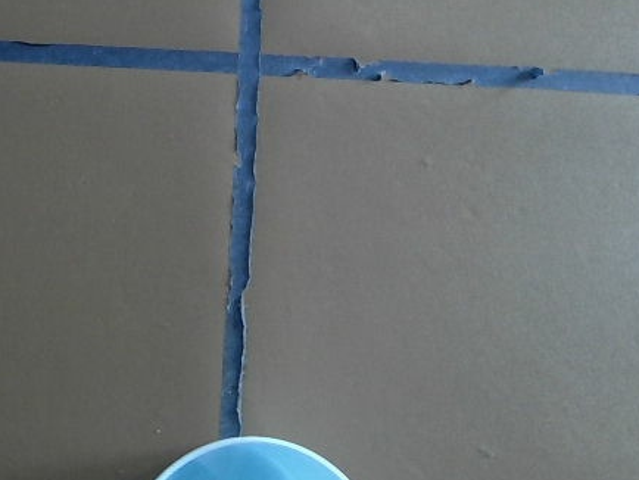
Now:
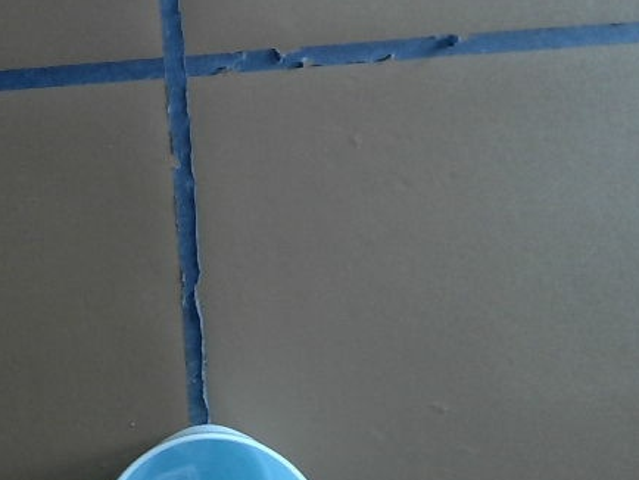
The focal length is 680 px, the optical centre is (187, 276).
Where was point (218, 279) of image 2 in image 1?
[268, 287]
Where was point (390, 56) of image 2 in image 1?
[471, 81]
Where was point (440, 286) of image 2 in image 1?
[499, 323]
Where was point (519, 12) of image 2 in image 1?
[604, 55]
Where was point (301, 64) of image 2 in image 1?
[379, 77]
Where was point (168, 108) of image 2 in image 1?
[237, 104]
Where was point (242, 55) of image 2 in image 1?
[319, 60]
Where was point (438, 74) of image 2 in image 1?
[517, 106]
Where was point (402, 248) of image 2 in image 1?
[463, 279]
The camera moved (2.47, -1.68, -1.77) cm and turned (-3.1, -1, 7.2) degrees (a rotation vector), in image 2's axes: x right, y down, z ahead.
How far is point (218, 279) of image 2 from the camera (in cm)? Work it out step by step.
Match in image 1: (268, 287)
Lens distortion: small
With the camera's turn undone = (268, 287) rotated by (3.1, 1, -7.2) degrees = (279, 239)
Parallax in x = 279 - 218 = 61 px
Pixels from centre = 279 - 187 = 92 px
Depth = (focal length * move right - pixels from centre * move ahead) / parallax = (680 * 2.47 - 92 * (-1.77)) / 61 = (1679.6 - (-162.84)) / 61 = 1842.44 / 61 = 30.2 cm
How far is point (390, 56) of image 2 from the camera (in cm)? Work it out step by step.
Match in image 1: (471, 81)
Lens distortion: small
With the camera's turn undone = (471, 81) rotated by (3.1, 1, -7.2) degrees = (461, 3)
Parallax in x = 461 - 390 = 71 px
Pixels from centre = 461 - 187 = 274 px
Depth = (focal length * move right - pixels from centre * move ahead) / parallax = (680 * 2.47 - 274 * (-1.77)) / 71 = (1679.6 - (-484.98)) / 71 = 2164.58 / 71 = 30.5 cm
